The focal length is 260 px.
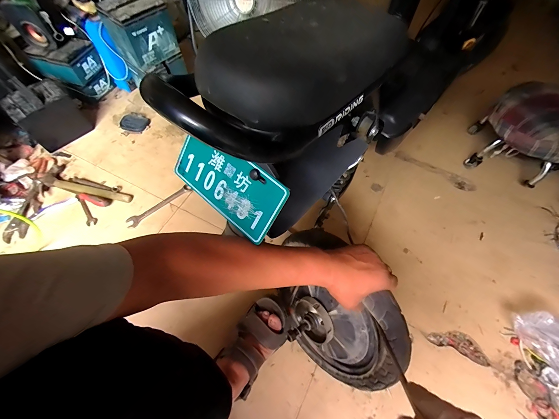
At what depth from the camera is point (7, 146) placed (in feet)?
3.25

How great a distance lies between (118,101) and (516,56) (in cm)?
199.2

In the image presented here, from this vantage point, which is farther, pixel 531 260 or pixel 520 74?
pixel 520 74

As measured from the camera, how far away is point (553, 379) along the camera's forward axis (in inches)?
25.84

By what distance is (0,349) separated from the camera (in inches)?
6.21

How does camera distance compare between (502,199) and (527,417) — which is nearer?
(527,417)

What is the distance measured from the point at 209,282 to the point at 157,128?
959mm

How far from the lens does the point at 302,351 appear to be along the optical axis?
0.68 m

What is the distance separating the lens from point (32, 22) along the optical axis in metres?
0.92

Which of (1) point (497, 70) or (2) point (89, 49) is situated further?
(1) point (497, 70)

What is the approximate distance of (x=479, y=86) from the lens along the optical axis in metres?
1.25

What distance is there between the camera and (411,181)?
0.96 meters

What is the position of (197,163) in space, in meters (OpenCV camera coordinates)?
(-0.124, -0.069, 0.395)

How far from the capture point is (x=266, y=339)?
0.59 meters

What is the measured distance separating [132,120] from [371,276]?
1.10 metres

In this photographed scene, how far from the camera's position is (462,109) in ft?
3.98

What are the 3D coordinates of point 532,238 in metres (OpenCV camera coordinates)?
(0.841, 0.097, 0.867)

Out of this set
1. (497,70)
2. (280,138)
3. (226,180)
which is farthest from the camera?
(497,70)

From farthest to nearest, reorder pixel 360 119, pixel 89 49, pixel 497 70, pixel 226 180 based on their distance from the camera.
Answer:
1. pixel 497 70
2. pixel 89 49
3. pixel 360 119
4. pixel 226 180

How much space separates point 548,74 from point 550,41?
0.996 feet

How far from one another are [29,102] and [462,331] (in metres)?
1.53

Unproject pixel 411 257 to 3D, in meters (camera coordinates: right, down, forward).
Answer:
(0.420, 0.153, 0.827)

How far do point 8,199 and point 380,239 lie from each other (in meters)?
1.23
